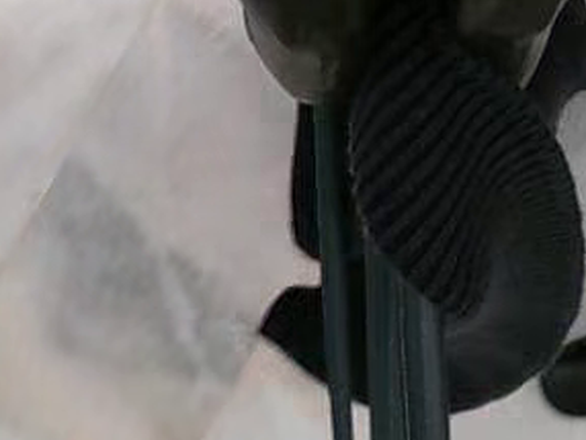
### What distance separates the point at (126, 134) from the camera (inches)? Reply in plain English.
30.0 inches.

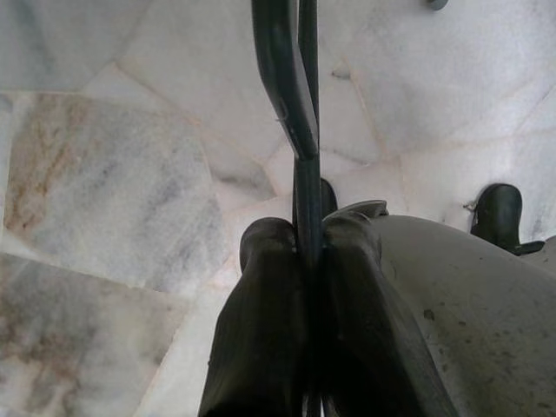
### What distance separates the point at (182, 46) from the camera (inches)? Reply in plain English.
23.0 inches.

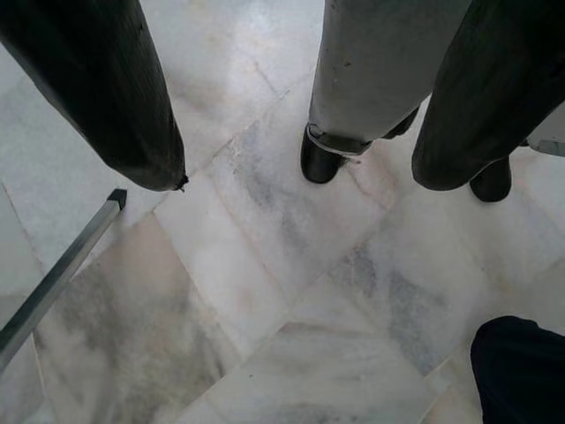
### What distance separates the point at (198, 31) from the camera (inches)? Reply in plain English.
24.6 inches.

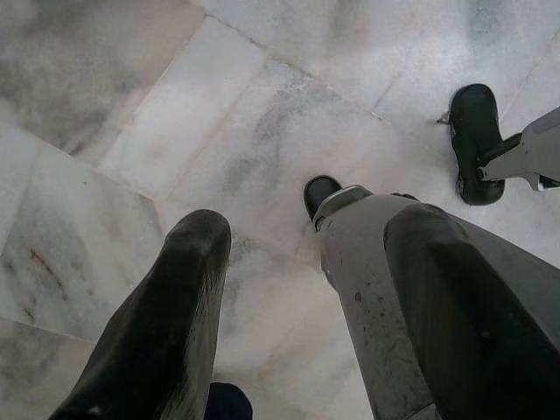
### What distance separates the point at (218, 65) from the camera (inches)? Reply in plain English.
21.9 inches.

